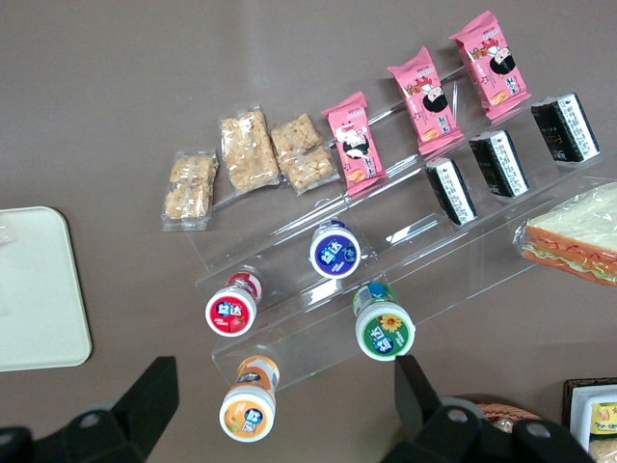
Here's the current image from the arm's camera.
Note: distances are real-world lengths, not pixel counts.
need distance pixel (274, 71) to pixel (134, 284)
Roughly is fine.
Around 39 cm.
What's the straight distance from pixel (381, 109) over to pixel (105, 124)? Roughly is fine.
Close to 41 cm.
Tell me how far into the scene pixel (30, 193) sits, measured from the camera. Roughly is fine.
Estimated at 57 cm.
Q: distance between pixel (30, 193) and pixel (53, 420)? Roughly is fine.
My estimate is 39 cm.
Which of pixel (381, 109) and pixel (114, 398) is at the front, depth-wise?
The closer one is pixel (381, 109).
